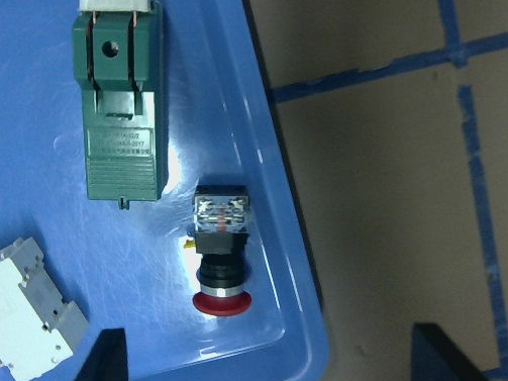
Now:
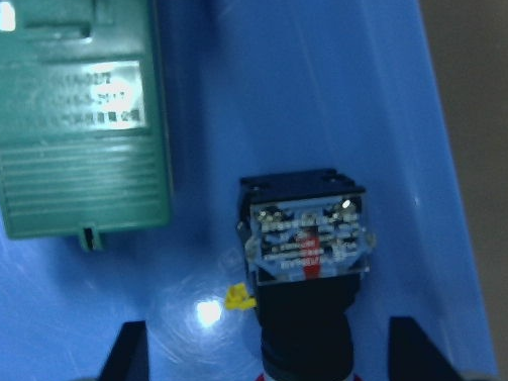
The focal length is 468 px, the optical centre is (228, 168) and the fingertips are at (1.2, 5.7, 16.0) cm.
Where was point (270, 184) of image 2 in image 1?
[208, 188]
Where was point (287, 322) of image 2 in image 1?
[209, 254]
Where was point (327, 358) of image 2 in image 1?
[228, 274]
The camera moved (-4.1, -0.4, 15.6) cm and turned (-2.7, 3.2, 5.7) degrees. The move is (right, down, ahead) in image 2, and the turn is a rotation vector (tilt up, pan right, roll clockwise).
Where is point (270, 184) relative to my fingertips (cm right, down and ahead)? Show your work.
In image 1: (208, 188)
Lens distortion: small
Corrected for the turn = (208, 188) rotated by (2.7, -3.2, -5.7) degrees = (183, 169)
Shift in x = 183 - 270 = -87 px
Pixels from centre = 183 - 228 = -45 px
Depth = (focal length * move right - pixels from centre * move ahead) / shift = (468 * (-4.1) - (-45) * 15.6) / (-87) = (-1918.8 - (-702)) / (-87) = -1216.8 / (-87) = 14.0 cm
Right of the camera = (x - centre x) * depth / focal length = (270 - 228) * 14.0 / 468 = 1.3 cm
Down from the camera = (y - centre y) * depth / focal length = (184 - 168) * 14.0 / 468 = 0.5 cm
From the fingertips = (right, down, depth) - fingertips = (1.3, 0.5, 14.0) - (1.2, 5.7, 16.0) = (0.1, -5.2, -2.0) cm
Is that point where the fingertips would close? no
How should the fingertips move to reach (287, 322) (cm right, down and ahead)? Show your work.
In image 1: (209, 254)
Lens distortion: small
Corrected for the turn = (209, 254) rotated by (2.7, -3.2, -5.7) degrees = (191, 234)
Shift in x = 191 - 287 = -96 px
Pixels from centre = 191 - 228 = -37 px
Depth = (focal length * move right - pixels from centre * move ahead) / shift = (468 * (-4.1) - (-37) * 15.6) / (-96) = (-1918.8 - (-577.2)) / (-96) = -1341.6 / (-96) = 14.0 cm
Right of the camera = (x - centre x) * depth / focal length = (287 - 228) * 14.0 / 468 = 1.8 cm
Down from the camera = (y - centre y) * depth / focal length = (322 - 168) * 14.0 / 468 = 4.6 cm
From the fingertips = (right, down, depth) - fingertips = (1.8, 4.6, 14.0) - (1.2, 5.7, 16.0) = (0.6, -1.1, -2.0) cm
Is that point where the fingertips would close? maybe
